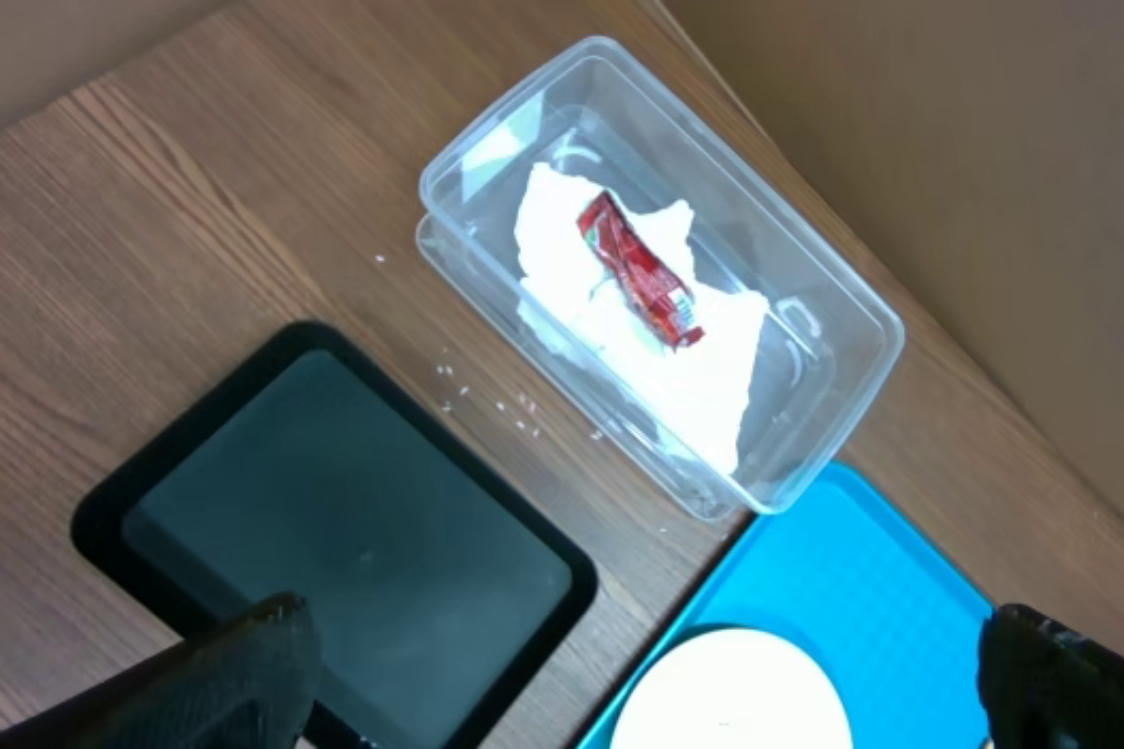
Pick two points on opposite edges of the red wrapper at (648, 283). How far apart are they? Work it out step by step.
Actual span: about 13.4 cm
Opposite edges: (587, 208), (695, 340)
Span in the image = sqrt((695 - 587)^2 + (340 - 208)^2) = 171 px
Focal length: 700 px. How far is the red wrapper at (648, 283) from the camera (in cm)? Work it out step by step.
Distance from the camera = focal length * actual span / span in the image = 700 * 13.4 / 171 = 54.9 cm
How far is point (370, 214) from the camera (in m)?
0.511
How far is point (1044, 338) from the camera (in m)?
0.582
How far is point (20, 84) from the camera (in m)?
0.441
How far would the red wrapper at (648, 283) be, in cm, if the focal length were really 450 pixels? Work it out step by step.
Distance from the camera = focal length * actual span / span in the image = 450 * 13.4 / 171 = 35.3 cm
